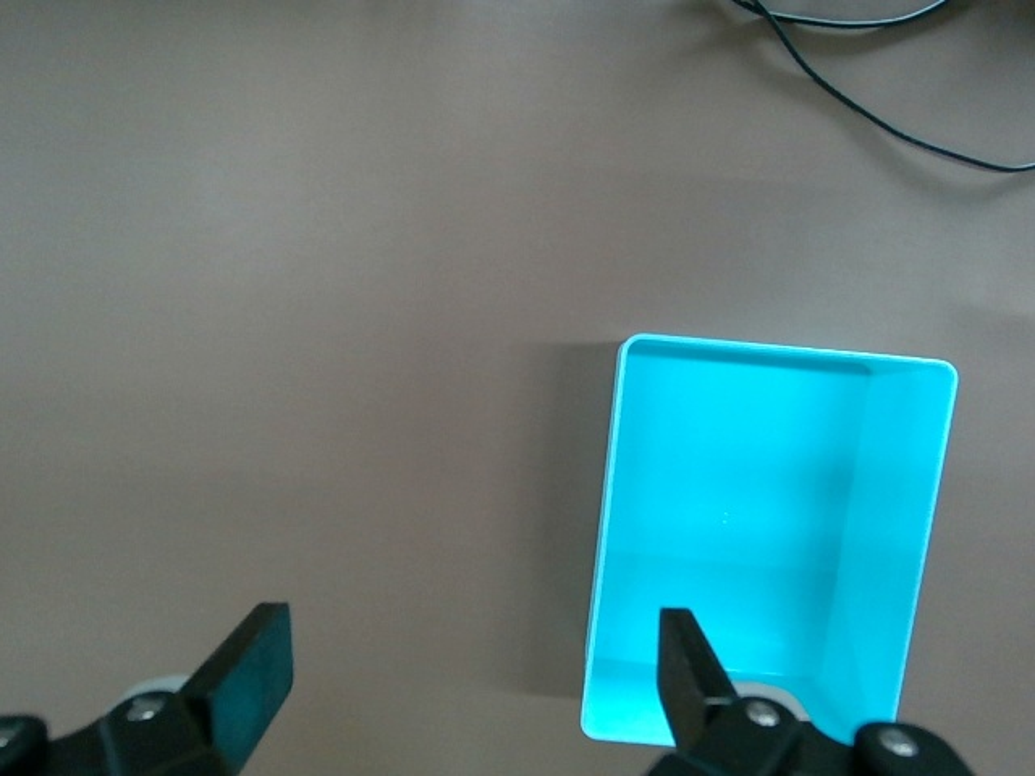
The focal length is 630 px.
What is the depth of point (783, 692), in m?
0.568
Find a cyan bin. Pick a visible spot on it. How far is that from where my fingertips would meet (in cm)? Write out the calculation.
Where the fingertips would meet: at (480, 618), depth: about 16.4 cm
Cyan bin: at (912, 534), depth: about 47.1 cm
Forward = object depth - fingertip depth = 47.1 - 16.4 = 30.7 cm
Right of the fingertips: about 30.8 cm
Down from the fingertips: about 5.0 cm
Total distance = sqrt(forward^2 + right^2 + down^2) = sqrt(30.7^2 + 30.8^2 + 5.0^2) = 43.8 cm
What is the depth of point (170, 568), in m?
0.589
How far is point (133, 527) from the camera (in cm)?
58.5
